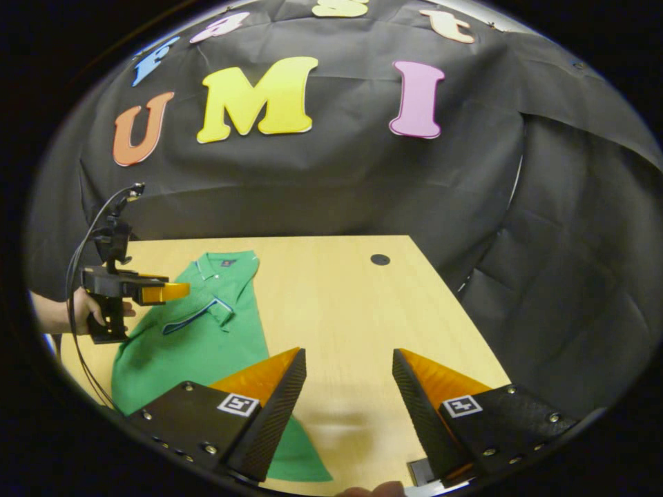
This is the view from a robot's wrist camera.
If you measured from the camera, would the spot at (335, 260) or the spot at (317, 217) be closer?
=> the spot at (335, 260)
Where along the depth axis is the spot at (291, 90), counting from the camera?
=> 0.447m
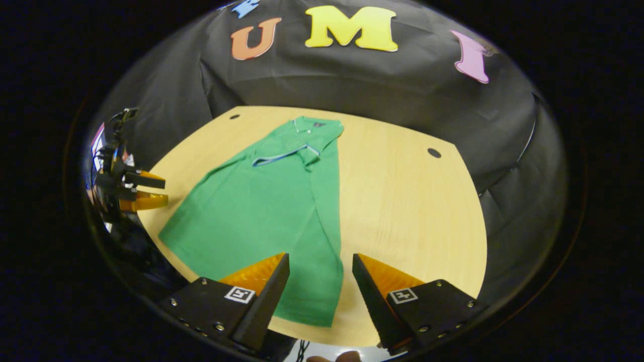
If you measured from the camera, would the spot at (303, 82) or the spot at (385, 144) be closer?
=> the spot at (385, 144)
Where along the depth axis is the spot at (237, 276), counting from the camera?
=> 0.088m
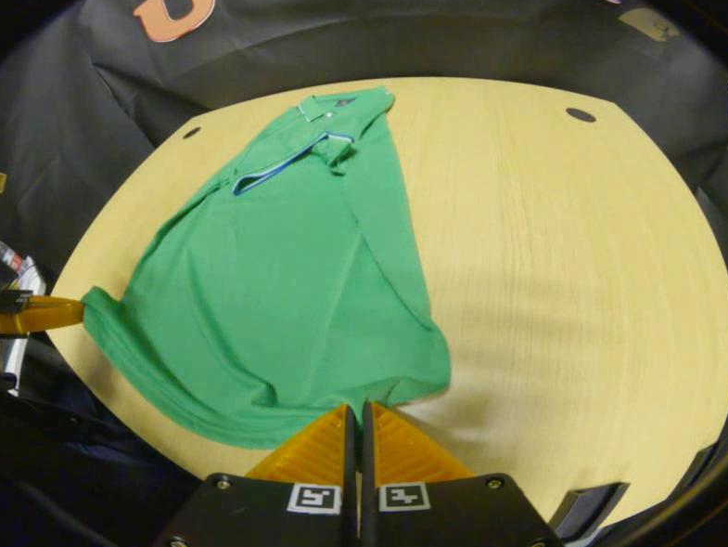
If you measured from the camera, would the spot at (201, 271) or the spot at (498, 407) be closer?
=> the spot at (498, 407)
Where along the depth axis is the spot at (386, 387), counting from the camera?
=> 0.176m
